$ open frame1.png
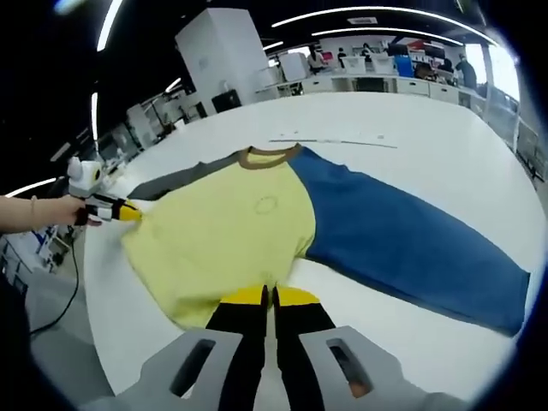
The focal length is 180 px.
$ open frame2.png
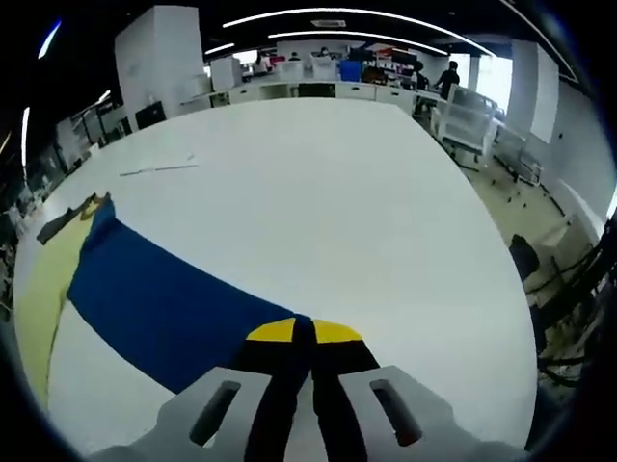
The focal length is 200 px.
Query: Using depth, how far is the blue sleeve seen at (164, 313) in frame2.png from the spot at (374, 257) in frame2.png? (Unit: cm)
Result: 17 cm
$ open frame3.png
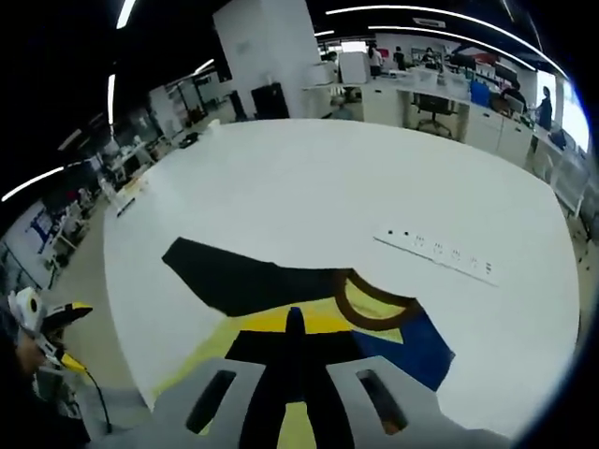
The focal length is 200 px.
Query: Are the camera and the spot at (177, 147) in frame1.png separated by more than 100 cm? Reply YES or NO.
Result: NO
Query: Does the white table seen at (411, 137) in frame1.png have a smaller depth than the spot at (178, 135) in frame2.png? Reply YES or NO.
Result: YES
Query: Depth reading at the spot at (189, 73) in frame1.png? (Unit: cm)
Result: 247 cm
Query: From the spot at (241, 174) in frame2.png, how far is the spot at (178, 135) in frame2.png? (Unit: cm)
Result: 43 cm
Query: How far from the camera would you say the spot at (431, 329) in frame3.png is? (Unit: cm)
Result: 21 cm
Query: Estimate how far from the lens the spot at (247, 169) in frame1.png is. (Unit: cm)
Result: 33 cm
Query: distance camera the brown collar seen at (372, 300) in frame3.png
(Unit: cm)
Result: 27 cm
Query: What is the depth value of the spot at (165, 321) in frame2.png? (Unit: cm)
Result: 12 cm
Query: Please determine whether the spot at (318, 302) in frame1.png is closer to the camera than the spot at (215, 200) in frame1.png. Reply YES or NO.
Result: YES
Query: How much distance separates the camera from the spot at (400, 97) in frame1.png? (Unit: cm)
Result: 50 cm
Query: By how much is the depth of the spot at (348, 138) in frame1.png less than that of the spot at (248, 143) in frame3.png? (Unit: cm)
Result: 54 cm
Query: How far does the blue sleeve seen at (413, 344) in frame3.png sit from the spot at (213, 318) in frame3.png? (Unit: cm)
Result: 33 cm
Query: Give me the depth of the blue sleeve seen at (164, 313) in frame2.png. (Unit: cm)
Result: 12 cm
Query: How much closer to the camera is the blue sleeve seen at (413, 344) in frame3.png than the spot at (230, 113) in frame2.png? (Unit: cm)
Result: 41 cm
